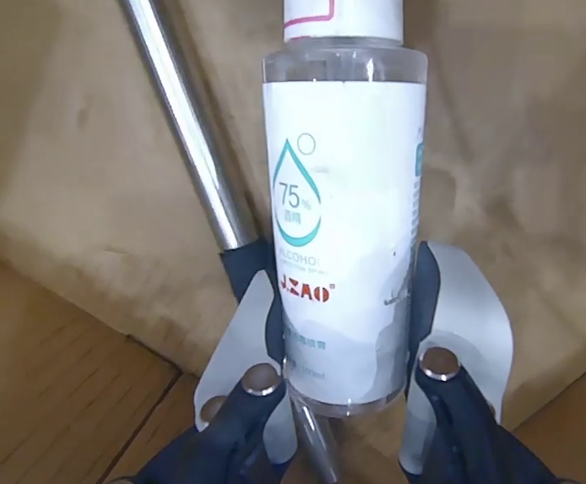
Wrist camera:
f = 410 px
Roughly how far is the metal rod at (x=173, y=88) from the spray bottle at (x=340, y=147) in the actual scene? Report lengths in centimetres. about 8.3 centimetres
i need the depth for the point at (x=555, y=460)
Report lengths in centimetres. about 14.9 centimetres
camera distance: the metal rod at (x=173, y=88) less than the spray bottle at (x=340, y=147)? no
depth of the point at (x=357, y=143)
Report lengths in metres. about 0.085 metres
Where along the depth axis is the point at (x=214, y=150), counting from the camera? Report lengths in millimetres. about 152 millimetres
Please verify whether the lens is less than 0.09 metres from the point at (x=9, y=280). no
